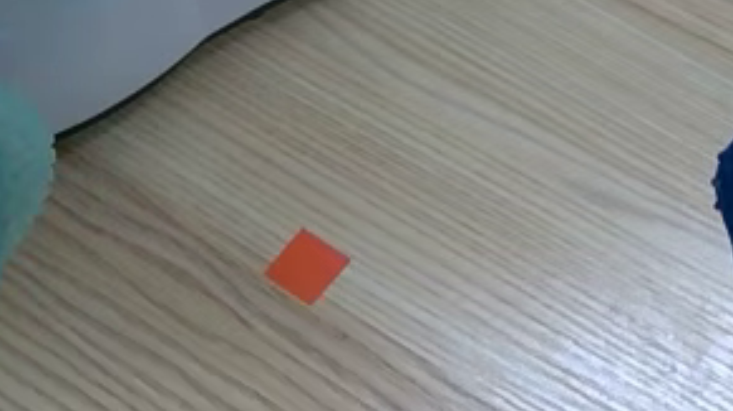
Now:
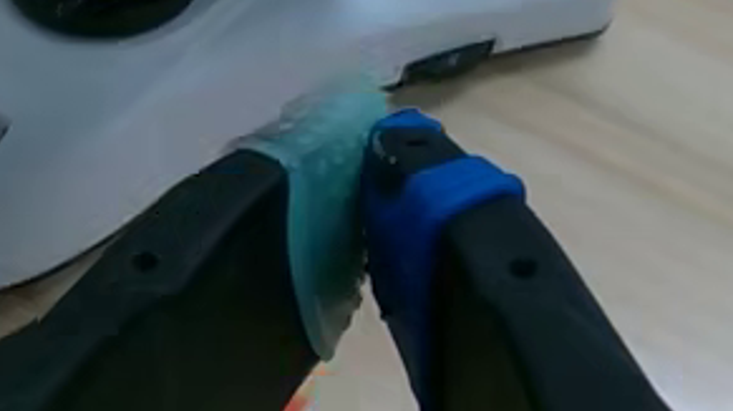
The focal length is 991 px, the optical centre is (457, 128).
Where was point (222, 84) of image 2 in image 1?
out of view
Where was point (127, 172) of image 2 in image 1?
[159, 20]
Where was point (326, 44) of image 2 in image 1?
out of view
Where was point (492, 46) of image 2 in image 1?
out of view
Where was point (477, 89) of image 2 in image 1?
out of view
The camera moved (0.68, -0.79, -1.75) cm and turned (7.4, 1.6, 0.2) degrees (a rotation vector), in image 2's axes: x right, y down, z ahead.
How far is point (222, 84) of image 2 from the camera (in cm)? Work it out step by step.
Match in image 1: out of view, so can't triangulate
Depth by eye: about 33.0 cm
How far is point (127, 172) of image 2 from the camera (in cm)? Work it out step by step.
Match in image 1: (159, 20)
Lens distortion: small
With the camera's turn undone = (159, 20) rotated by (-7.4, -1.6, -0.2) degrees = (130, 149)
Disparity in y = 149 - 172 = -23 px
Pixels from centre = 149 - 128 = 21 px
Depth = (focal length * move down - pixels from centre * move ahead) / disparity = (991 * (-0.79) - 21 * (-1.75)) / (-23) = (-782.89 - (-36.75)) / (-23) = -746.14 / (-23) = 32.4 cm
